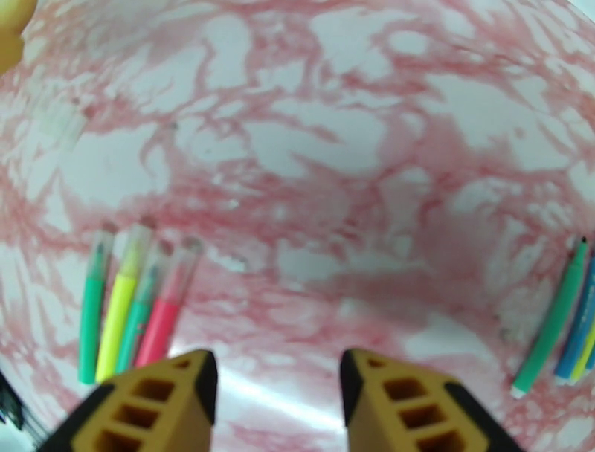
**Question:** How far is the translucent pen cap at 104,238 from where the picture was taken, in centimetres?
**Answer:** 19.8 centimetres

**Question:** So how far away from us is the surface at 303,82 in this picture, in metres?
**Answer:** 0.192 metres

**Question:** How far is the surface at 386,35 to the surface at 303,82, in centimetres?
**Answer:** 7.5 centimetres

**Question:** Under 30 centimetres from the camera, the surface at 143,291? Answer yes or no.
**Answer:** Yes

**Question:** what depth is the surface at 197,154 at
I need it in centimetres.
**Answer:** 19.8 centimetres

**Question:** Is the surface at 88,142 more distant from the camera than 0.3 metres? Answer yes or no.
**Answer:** No

